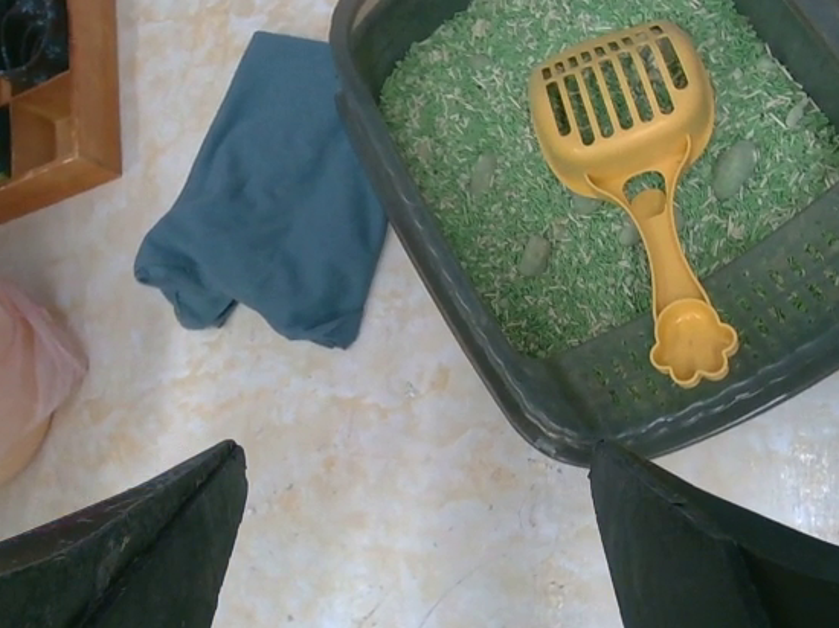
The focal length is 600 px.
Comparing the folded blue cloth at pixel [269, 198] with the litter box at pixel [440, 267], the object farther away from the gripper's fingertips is the folded blue cloth.
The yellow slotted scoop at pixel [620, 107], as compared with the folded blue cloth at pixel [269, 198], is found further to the right in the image.
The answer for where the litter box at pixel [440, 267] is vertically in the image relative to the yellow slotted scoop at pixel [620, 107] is down.
